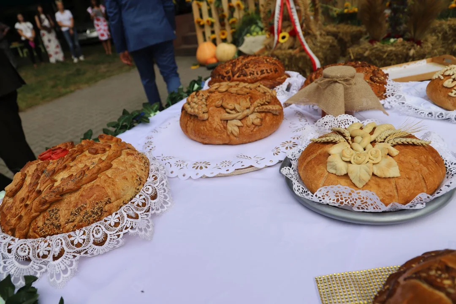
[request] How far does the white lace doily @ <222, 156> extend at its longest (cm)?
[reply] 39.9 centimetres.
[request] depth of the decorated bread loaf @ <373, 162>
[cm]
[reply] 65.0 centimetres.
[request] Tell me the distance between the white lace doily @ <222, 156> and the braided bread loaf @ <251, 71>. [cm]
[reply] 51.2 centimetres.
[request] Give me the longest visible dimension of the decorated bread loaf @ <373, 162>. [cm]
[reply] 26.9 centimetres.
